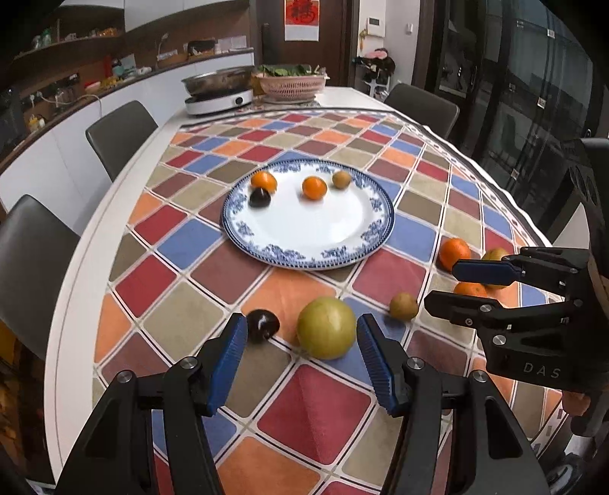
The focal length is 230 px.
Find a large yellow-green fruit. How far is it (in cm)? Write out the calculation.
Location: (326, 328)
Endpoints: (326, 296), (326, 360)
Apparent size = 360 − 296 = 64 px
True size ≈ 4.9 cm
Depth = focal length × true size / apparent size = 230 × 4.9 / 64 = 17.6 cm
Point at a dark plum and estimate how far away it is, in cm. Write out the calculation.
Location: (261, 325)
Endpoints: (261, 308), (265, 342)
Apparent size = √((265 − 261)² + (342 − 308)²) = 34 px
True size ≈ 2.8 cm
Depth = focal length × true size / apparent size = 230 × 2.8 / 34 = 18.9 cm
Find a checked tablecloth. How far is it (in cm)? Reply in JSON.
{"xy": [312, 411], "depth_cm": 15.5}
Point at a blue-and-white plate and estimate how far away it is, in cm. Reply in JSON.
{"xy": [308, 228], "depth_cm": 27.5}
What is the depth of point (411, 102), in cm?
67.9
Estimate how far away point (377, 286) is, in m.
0.23
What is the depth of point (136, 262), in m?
0.25
